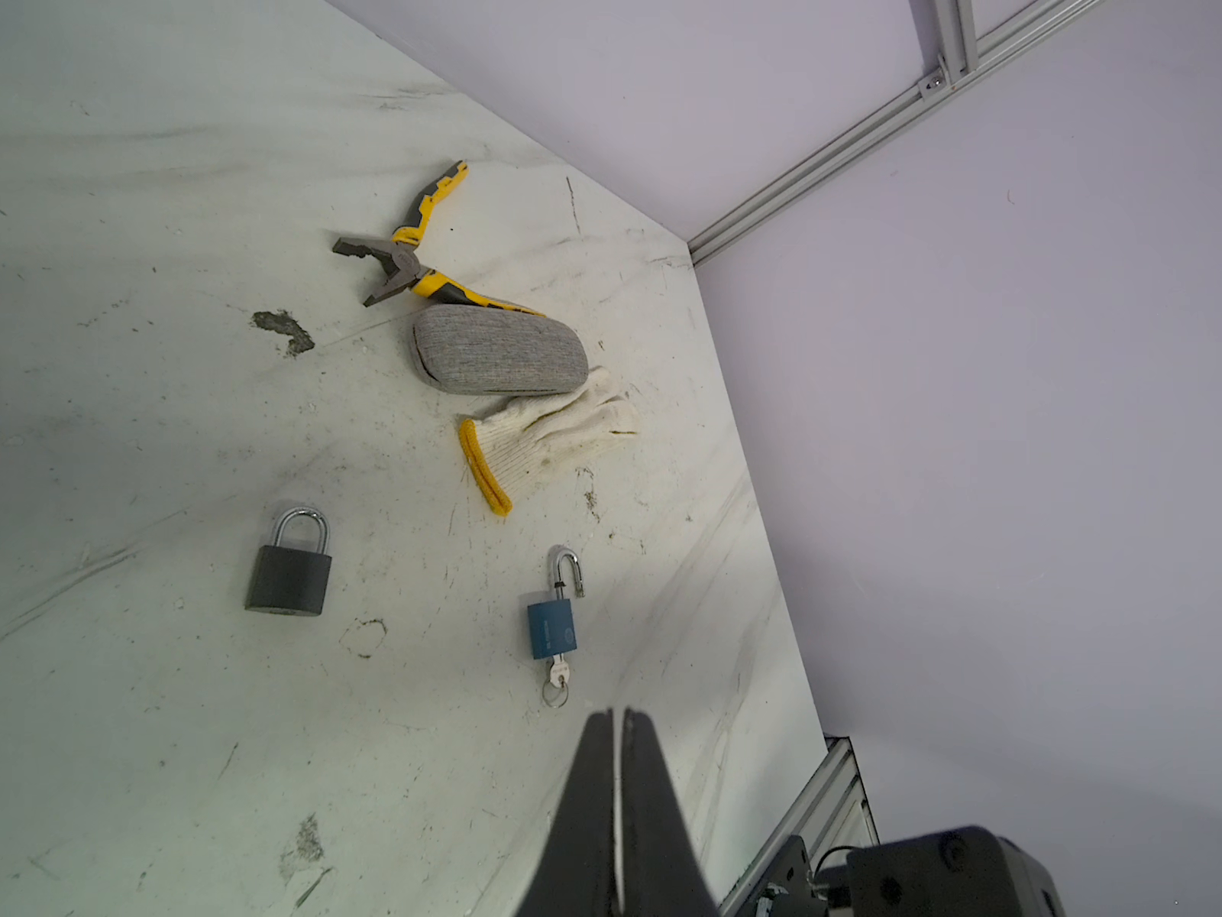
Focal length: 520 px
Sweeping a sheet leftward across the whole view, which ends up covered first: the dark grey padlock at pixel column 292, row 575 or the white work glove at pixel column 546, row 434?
the white work glove
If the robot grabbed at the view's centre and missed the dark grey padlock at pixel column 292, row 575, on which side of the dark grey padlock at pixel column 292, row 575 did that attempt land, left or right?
right
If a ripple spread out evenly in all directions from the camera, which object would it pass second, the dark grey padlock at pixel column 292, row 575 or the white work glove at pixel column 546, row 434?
the white work glove
